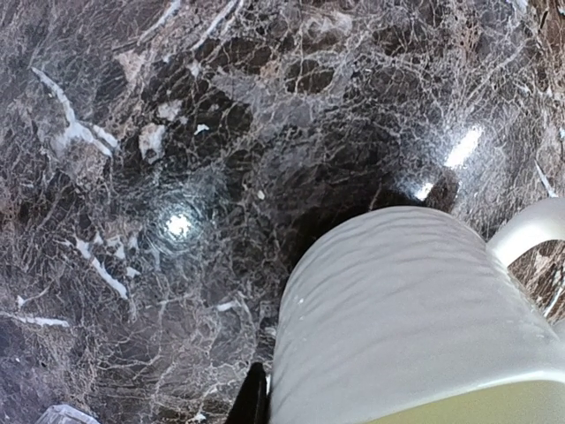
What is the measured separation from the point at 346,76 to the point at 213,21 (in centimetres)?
5.9

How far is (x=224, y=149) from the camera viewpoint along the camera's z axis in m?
0.119

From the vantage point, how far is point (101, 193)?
124 millimetres

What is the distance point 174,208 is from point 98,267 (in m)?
0.055

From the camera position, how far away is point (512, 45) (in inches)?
4.07

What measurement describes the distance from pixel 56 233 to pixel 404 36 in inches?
7.50

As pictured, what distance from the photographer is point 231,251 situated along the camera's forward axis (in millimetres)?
131

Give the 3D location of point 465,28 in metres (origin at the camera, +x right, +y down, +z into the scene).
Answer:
(0.088, -0.085, 0.103)

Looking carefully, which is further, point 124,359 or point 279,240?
point 124,359

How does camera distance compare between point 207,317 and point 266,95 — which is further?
point 207,317

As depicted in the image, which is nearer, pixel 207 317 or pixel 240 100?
pixel 240 100

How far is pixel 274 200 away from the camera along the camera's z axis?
12.5cm

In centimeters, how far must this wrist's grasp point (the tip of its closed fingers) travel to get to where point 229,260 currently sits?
5.6

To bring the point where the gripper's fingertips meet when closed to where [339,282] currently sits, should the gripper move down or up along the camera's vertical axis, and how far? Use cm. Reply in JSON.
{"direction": "up", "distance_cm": 3.6}

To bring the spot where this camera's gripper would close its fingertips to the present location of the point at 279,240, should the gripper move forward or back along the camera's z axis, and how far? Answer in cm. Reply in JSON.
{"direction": "forward", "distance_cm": 3.7}

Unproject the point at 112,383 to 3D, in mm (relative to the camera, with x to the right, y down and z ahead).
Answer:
(-106, 111, 156)

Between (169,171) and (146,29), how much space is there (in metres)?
0.064

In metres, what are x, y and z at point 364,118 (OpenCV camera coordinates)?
(0.036, -0.038, 0.116)

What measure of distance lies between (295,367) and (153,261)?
3.67 inches

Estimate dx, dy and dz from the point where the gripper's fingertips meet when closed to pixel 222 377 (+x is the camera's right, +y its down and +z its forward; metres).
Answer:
(-0.032, 0.038, 0.059)

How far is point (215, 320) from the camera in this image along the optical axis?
5.52 inches

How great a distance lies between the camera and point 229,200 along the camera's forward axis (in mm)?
125

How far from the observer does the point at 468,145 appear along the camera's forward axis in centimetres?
11.8

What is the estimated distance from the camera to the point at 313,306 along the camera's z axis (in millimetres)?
77

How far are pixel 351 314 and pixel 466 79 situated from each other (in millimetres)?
119
